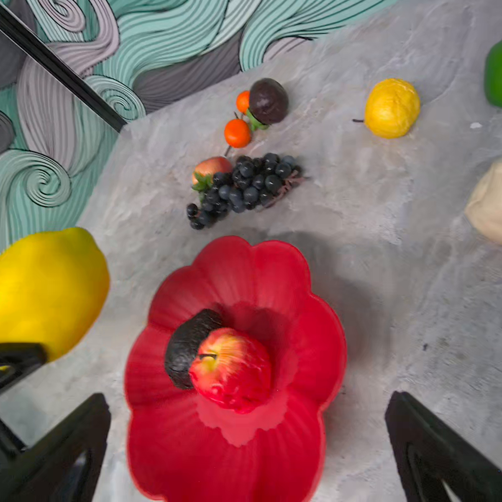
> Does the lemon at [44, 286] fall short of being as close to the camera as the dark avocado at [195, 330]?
no
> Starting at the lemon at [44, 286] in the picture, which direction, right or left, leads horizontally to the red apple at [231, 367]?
right
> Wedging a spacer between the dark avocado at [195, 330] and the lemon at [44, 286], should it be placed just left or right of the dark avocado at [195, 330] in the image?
left
